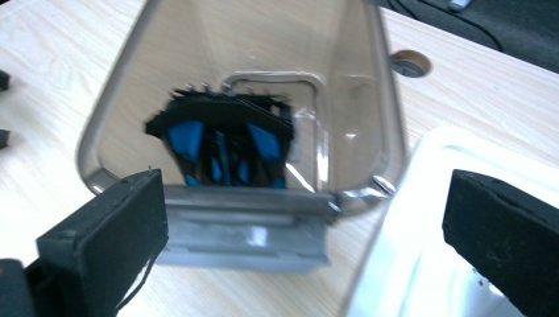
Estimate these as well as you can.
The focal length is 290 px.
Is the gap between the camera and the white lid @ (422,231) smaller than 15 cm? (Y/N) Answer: N.
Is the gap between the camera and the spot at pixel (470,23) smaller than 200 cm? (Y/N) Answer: Y.
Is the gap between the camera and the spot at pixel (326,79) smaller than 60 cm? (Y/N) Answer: Y.
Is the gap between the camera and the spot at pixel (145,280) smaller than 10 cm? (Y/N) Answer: N.
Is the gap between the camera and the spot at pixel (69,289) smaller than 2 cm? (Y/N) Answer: N.
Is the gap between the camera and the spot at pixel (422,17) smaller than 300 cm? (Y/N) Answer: Y.
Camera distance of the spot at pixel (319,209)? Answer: I'd say 12.5 cm.
